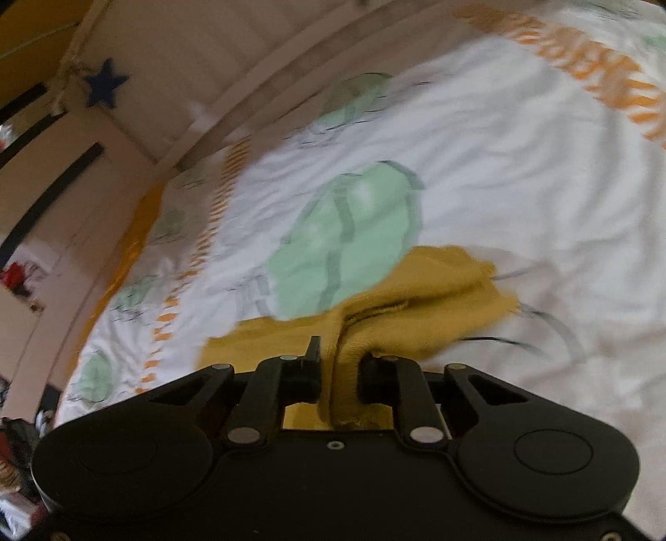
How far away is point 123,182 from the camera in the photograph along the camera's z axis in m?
0.982

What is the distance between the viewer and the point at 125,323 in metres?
0.597

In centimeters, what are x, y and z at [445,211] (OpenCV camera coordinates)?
(9.7, -5.5, 26.4)

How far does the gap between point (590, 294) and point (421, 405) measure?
0.155 meters

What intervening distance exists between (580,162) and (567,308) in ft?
0.462

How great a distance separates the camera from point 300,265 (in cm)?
37.1

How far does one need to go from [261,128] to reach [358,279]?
32.77 inches

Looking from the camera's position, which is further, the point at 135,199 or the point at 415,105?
the point at 135,199

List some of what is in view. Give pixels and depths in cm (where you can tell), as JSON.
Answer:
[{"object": "cloth", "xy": [437, 287]}, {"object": "blue star", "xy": [104, 85], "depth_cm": 80.8}]

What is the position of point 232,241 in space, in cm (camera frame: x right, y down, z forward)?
(-20.3, -5.9, 57.3)

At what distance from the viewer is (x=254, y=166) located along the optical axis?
760 mm

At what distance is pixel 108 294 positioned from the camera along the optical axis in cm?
73.9

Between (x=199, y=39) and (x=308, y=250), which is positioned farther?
(x=199, y=39)

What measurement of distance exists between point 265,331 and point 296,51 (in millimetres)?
870

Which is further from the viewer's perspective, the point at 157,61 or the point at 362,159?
the point at 157,61

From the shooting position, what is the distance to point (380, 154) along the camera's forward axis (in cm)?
38.9

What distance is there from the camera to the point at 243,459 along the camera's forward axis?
1.93 inches

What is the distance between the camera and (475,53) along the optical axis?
0.415 metres
